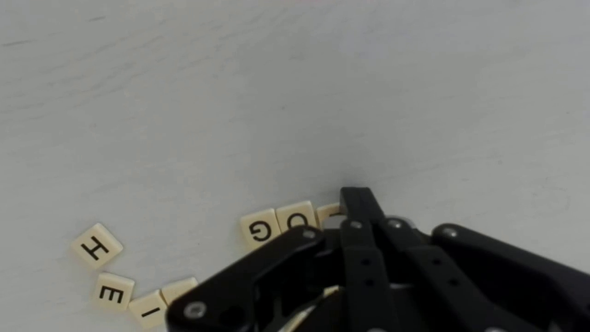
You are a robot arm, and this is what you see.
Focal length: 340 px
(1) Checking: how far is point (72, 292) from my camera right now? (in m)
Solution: 0.184 m
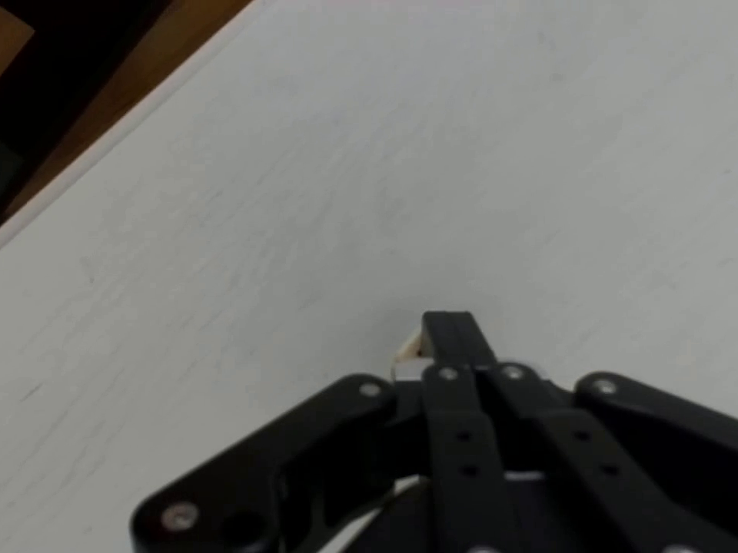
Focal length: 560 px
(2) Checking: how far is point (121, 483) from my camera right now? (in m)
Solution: 0.172 m
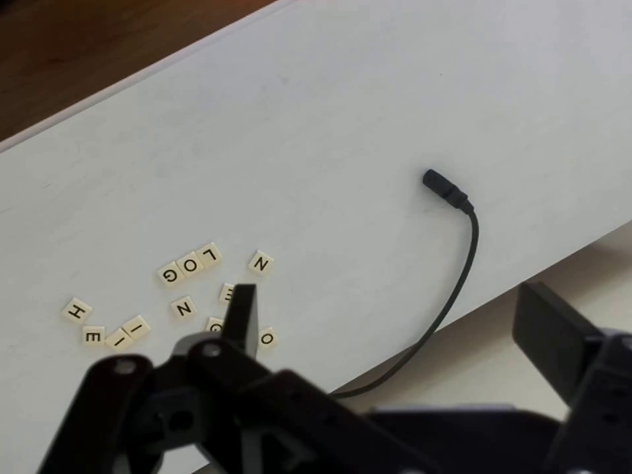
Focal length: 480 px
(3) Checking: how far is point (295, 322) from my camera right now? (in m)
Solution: 0.478 m
